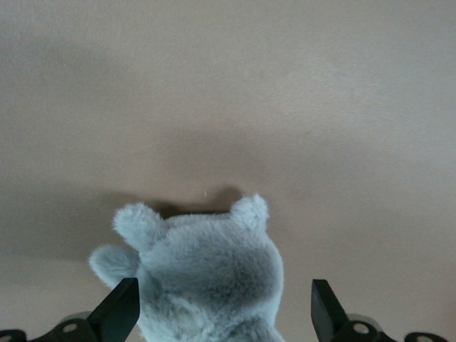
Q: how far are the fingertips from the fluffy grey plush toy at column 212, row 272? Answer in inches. 1.0
